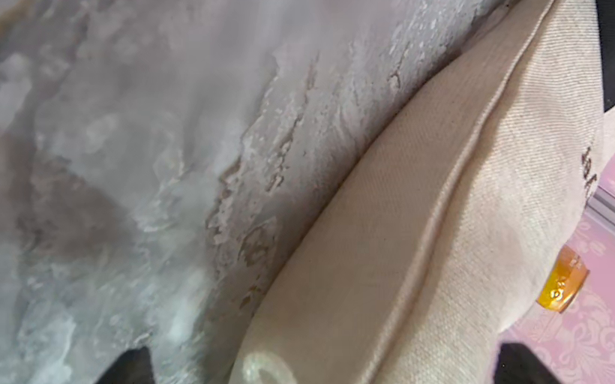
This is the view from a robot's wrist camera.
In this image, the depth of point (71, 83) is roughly 7.6 centimeters.
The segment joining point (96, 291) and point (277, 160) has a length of 5.2 centimeters.
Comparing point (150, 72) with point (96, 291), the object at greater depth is point (96, 291).
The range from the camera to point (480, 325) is 16.9 centimeters.
